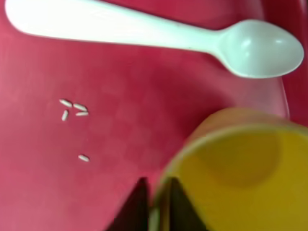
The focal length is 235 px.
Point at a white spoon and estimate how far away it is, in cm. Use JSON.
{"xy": [145, 34], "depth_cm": 12.5}
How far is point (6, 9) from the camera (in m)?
0.11
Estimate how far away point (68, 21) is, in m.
0.12
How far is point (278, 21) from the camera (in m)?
0.14
